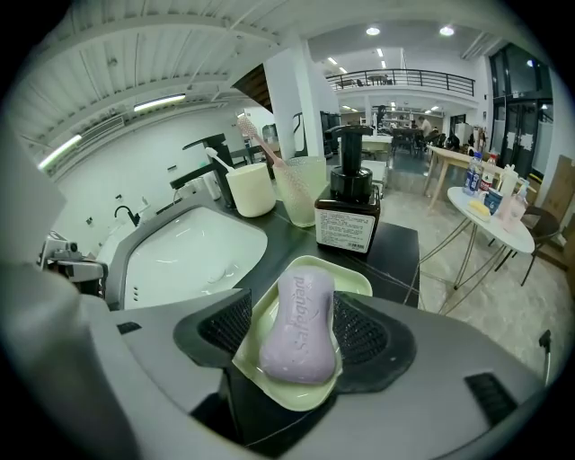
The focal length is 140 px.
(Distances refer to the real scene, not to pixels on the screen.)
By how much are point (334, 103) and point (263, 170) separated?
17.920 feet

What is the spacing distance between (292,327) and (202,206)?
49.1 cm

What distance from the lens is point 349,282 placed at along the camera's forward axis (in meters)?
0.124

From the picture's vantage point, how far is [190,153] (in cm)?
357.4

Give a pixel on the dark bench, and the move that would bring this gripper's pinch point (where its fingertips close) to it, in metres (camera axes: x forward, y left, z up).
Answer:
(401, 242), offset (0.049, -0.159, 0.029)

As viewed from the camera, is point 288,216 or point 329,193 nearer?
point 329,193

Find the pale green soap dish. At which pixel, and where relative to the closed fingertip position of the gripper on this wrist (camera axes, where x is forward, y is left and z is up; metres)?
[356,277], offset (0.020, -0.075, -0.001)

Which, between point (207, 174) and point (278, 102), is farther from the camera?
point (278, 102)

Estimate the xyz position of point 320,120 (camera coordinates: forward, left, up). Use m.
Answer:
(2.006, -0.533, 1.804)

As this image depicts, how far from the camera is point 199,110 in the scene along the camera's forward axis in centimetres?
318.4

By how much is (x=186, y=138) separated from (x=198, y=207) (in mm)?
4881

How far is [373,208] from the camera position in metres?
0.118

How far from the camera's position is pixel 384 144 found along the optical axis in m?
1.315

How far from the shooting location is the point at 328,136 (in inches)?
4.11

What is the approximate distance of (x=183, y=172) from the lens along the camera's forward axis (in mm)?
3597

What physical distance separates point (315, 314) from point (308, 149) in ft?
8.509

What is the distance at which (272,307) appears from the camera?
12.4cm

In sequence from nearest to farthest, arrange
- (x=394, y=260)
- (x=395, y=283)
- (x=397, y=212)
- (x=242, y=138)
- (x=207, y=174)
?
(x=395, y=283) < (x=394, y=260) < (x=207, y=174) < (x=397, y=212) < (x=242, y=138)

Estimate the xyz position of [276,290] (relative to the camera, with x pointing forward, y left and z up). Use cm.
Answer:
(13.6, 1.4, -7.0)
